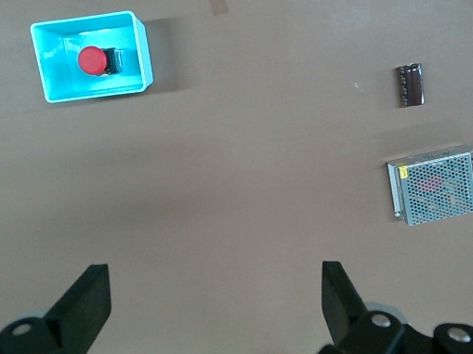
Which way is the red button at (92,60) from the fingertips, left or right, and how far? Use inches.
It comes to 7.5 inches left.

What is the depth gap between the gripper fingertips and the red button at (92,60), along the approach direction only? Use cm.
33.5 centimeters or so.

